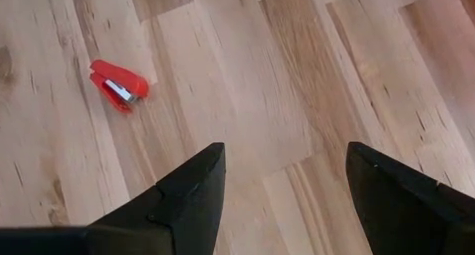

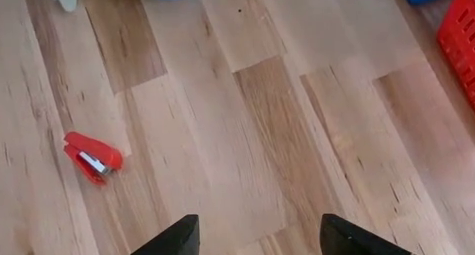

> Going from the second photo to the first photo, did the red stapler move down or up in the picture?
up
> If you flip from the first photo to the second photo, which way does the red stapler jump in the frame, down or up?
down
